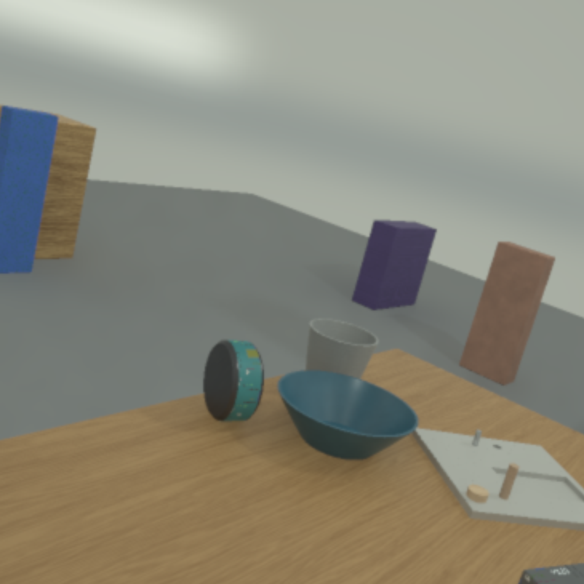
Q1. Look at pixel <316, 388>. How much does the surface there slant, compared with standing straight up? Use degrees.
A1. 37

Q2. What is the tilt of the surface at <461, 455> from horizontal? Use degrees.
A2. 0

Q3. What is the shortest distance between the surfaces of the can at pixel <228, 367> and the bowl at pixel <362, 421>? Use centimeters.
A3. 2

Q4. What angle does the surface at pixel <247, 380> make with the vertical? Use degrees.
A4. 26

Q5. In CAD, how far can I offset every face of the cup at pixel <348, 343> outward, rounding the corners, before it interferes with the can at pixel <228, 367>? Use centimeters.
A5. 12

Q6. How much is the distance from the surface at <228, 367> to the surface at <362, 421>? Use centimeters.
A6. 18

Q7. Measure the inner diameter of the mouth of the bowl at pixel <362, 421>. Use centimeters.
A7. 15

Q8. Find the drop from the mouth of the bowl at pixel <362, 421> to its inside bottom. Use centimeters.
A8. 5

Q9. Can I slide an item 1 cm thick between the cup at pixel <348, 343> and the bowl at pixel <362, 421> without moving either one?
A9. Yes.

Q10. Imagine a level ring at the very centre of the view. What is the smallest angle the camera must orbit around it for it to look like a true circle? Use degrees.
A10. 76

